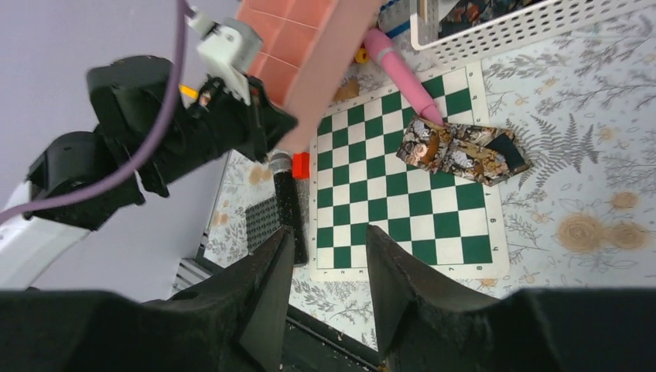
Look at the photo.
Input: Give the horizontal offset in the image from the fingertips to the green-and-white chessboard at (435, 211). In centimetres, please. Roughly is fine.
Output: Right 16 centimeters.
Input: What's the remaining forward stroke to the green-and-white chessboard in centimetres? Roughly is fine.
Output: Approx. 21 centimeters.
